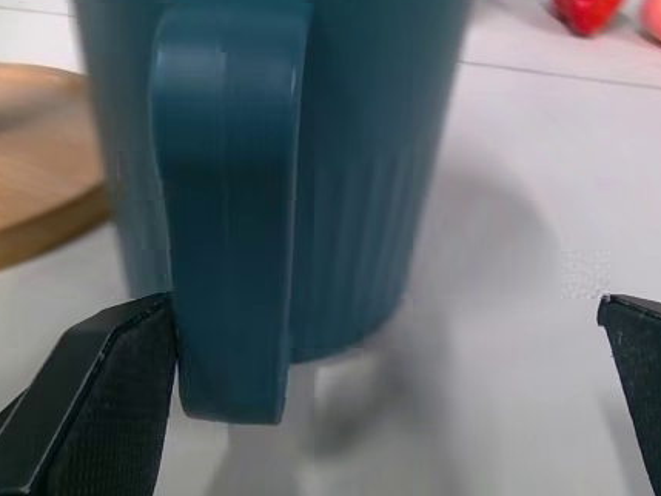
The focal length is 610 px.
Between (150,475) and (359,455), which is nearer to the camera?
(150,475)

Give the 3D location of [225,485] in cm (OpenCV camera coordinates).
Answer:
(-2.0, 4.6, 11.3)

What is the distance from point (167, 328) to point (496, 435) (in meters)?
0.079

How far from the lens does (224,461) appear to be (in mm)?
118

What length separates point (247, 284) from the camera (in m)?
0.084

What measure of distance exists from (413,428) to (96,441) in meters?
0.079

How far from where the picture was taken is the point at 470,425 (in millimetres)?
130

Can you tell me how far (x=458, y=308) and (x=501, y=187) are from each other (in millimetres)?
66

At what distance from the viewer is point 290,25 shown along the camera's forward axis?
0.075 meters

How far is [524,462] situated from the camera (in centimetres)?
12.3

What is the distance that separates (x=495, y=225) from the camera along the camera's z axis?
191 mm

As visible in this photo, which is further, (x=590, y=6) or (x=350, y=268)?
(x=590, y=6)

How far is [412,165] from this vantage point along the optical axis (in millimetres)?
123

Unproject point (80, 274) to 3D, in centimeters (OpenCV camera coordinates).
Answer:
(-6.9, 0.7, 16.5)

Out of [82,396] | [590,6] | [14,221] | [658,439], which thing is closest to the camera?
[82,396]

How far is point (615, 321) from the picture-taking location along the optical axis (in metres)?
0.099

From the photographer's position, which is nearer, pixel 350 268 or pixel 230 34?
pixel 230 34

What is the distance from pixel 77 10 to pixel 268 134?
5.5cm

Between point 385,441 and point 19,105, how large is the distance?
18.4 cm

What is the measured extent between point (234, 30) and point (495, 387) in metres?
0.101

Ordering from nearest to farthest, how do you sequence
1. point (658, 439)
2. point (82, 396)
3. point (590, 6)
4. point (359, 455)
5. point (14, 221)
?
point (82, 396) → point (658, 439) → point (359, 455) → point (14, 221) → point (590, 6)

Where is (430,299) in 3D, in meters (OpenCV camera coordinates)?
(0.026, 0.014, 0.161)

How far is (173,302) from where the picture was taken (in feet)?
0.277
